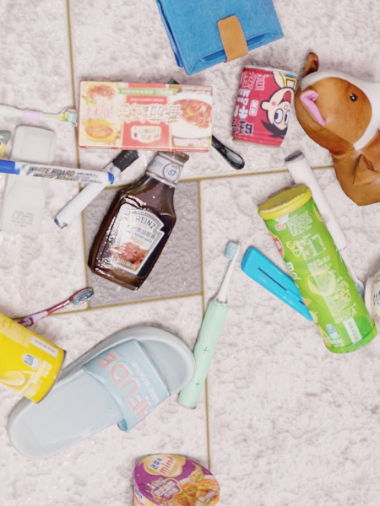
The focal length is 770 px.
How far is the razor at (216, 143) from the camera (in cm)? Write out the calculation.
Edges: (167, 82), (243, 168)
True span across the view ≈ 13.9 cm
Apparent span = √((243 - 167)² + (168 - 82)²) = 115 px
Depth = focal length × true span / apparent span = 770 × 13.9 / 115 = 93.1 cm
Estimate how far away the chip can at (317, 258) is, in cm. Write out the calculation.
Edges: (279, 191), (357, 348)
True span across the view ≈ 22.2 cm
Apparent span = √((357 - 279)² + (348 - 191)²) = 175 px
Depth = focal length × true span / apparent span = 770 × 22.2 / 175 = 97.7 cm
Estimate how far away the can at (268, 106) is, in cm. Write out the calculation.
Edges: (270, 67), (257, 143)
True span across the view ≈ 9.3 cm
Apparent span = √((270 - 257)² + (143 - 67)²) = 77 px
Depth = focal length × true span / apparent span = 770 × 9.3 / 77 = 93.0 cm
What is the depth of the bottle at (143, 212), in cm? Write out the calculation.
Edges: (175, 152), (110, 281)
True span across the view ≈ 17.3 cm
Apparent span = √((175 - 110)² + (281 - 152)²) = 144 px
Depth = focal length × true span / apparent span = 770 × 17.3 / 144 = 92.5 cm
